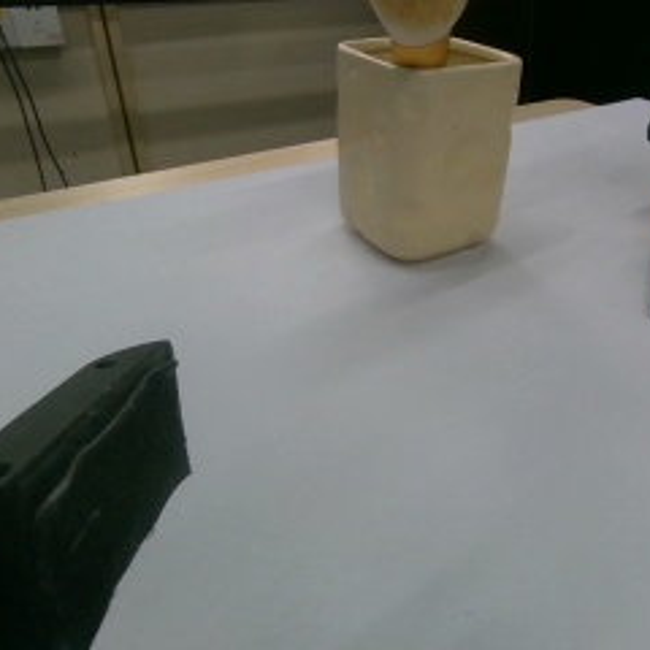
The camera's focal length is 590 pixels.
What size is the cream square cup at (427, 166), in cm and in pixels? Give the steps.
Actual size ≈ 10.2 cm
Endpoints: (427, 71), (427, 258)
Apparent size = 258 − 71 = 187 px
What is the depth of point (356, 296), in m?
0.32
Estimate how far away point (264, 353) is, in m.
0.27
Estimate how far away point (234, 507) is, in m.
0.20
